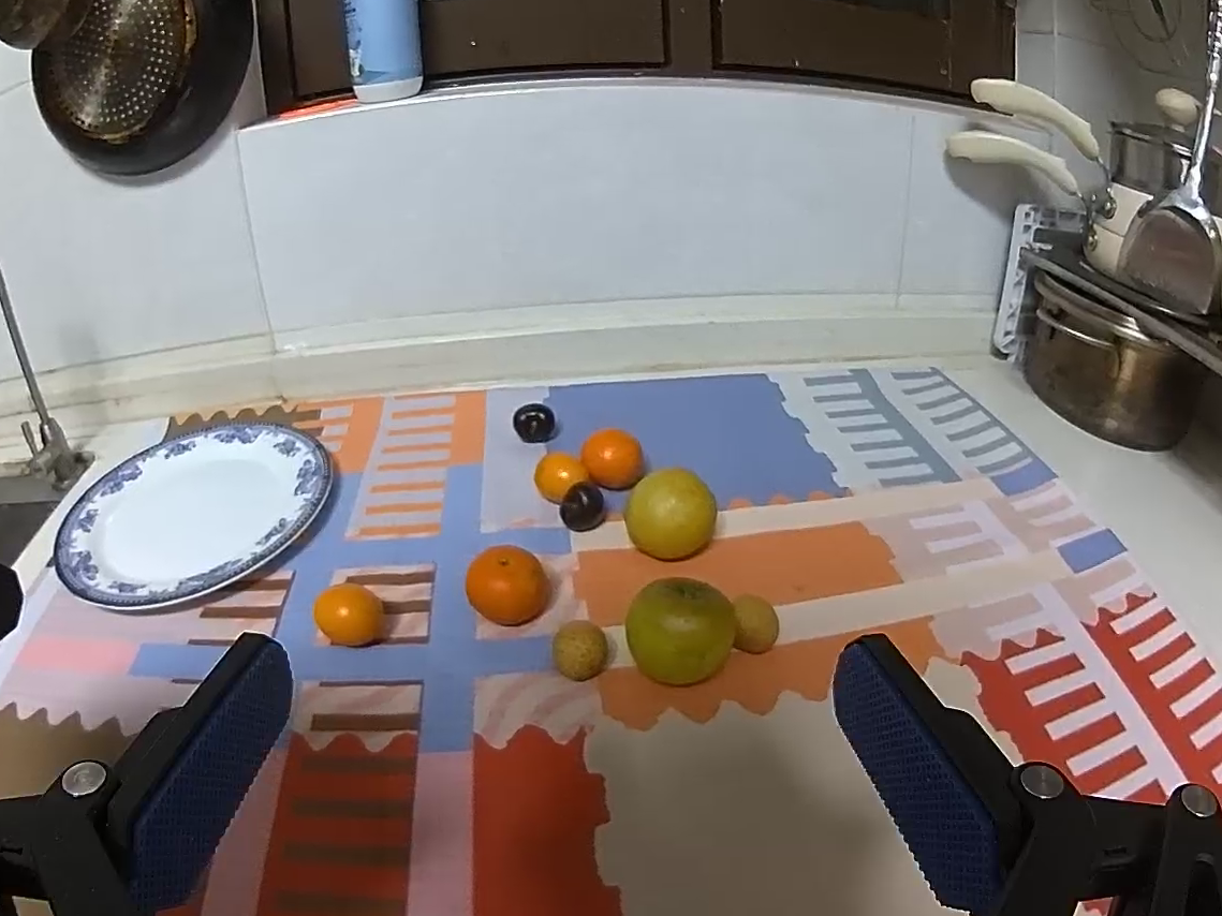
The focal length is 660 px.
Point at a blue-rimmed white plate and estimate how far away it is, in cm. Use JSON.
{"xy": [295, 454], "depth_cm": 46.3}
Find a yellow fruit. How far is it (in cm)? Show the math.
Pixel: (668, 513)
Edges: (624, 514), (718, 514)
Size in the image = 718 - 624 = 94 px
True size ≈ 5.1 cm
Distance from the camera = focal length × true size / size in the image = 660 × 5.1 / 94 = 35.8 cm
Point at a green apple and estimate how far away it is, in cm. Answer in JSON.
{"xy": [679, 631], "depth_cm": 26.9}
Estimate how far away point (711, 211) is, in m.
0.524
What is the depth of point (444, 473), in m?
0.450
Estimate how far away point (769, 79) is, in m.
0.521
